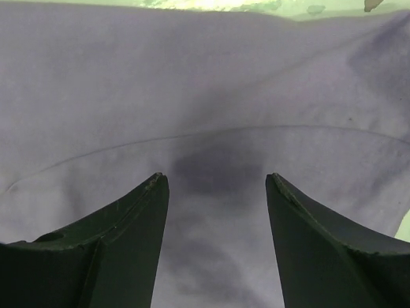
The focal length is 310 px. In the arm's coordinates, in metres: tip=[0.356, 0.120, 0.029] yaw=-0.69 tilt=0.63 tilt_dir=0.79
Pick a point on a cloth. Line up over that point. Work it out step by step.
Cloth: pixel (198, 90)
Where the gripper would land: (214, 168)
Gap right in the picture: about -0.008 m
Gap up in the picture: about 0.041 m
Picture right, in the arm's axes = (cos(yaw), sin(yaw)) = (cos(-0.69), sin(-0.69)) = (0.771, -0.637)
Picture up, in the arm's axes = (-sin(yaw), cos(yaw)) = (0.637, 0.771)
Move = gap right * picture right + gap up * picture up = -0.008 * (0.771, -0.637) + 0.041 * (0.637, 0.771) = (0.020, 0.037) m
Target = tip + move = (0.356, 0.120) + (0.020, 0.037) = (0.376, 0.157) m
Length of the move = sqrt(0.020^2 + 0.037^2) = 0.042 m
Lined up already (within 0.02 m)? 0.042 >= 0.02, so no
